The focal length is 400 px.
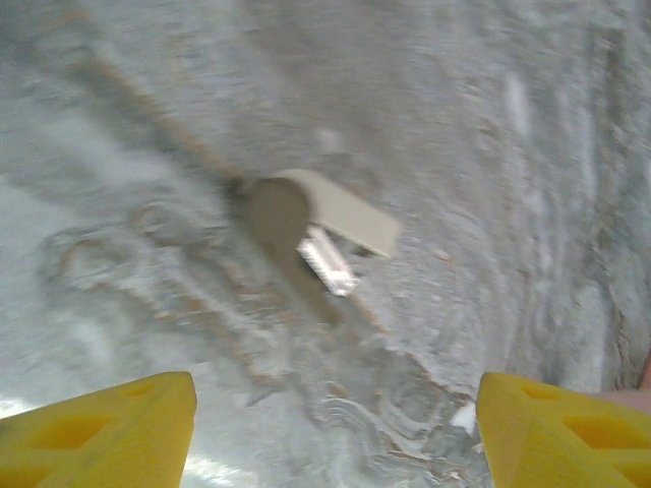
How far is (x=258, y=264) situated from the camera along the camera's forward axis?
0.163 metres

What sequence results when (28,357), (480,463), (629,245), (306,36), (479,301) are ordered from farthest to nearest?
1. (629,245)
2. (480,463)
3. (479,301)
4. (306,36)
5. (28,357)

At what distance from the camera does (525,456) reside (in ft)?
0.231

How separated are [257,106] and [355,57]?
48 mm

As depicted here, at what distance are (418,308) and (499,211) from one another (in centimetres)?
7.1

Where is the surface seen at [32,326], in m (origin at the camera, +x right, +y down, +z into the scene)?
(-0.099, 0.027, 0.131)

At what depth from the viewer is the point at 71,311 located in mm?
136

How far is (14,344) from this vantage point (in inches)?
5.12

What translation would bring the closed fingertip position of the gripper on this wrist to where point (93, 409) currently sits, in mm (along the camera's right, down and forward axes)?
(-44, -5, -22)

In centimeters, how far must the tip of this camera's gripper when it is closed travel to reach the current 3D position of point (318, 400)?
10.1

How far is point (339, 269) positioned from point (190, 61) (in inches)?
3.64

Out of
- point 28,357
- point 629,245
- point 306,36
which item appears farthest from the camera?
point 629,245

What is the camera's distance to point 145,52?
0.133 metres

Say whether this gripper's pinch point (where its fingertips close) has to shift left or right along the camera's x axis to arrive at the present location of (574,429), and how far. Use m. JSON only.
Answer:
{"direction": "right", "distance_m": 0.039}

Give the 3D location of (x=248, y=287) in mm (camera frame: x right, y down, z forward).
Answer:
(-33, 17, 162)

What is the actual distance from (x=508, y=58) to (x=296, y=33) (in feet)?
0.382

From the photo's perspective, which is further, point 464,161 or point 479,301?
point 479,301

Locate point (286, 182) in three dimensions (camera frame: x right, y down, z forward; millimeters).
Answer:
(-15, -21, 134)

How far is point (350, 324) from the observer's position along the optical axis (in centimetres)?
18.7

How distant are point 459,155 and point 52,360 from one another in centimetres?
19.2

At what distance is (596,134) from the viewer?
0.245 metres

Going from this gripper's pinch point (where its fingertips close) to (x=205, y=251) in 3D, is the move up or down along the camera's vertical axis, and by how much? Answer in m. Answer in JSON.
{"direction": "up", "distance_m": 0.032}

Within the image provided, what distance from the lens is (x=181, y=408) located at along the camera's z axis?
0.086 metres

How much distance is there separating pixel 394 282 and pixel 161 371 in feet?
0.358

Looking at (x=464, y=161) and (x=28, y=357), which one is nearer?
(x=28, y=357)

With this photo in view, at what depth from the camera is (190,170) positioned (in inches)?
5.72

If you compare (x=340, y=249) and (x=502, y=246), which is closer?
(x=340, y=249)
